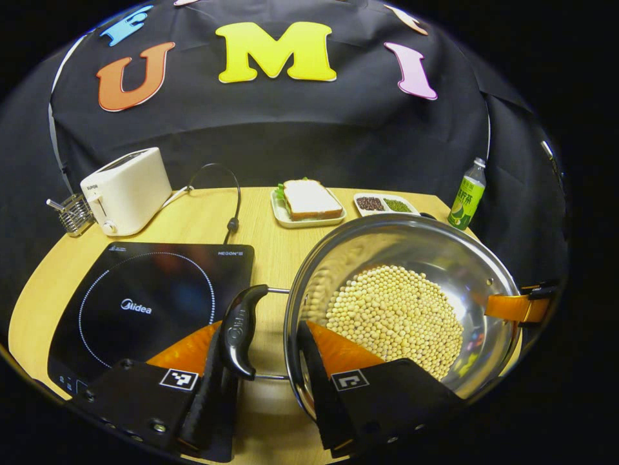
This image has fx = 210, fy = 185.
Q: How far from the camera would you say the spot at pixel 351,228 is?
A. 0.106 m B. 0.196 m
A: B
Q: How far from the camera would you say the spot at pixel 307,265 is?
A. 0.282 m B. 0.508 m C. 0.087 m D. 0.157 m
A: D
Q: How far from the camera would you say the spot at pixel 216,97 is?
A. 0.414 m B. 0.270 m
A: A
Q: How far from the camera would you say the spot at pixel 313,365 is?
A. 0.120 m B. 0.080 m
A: B
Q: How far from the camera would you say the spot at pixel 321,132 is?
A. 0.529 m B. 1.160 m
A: A
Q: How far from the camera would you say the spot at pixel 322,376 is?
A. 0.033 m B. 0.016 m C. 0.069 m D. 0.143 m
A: C
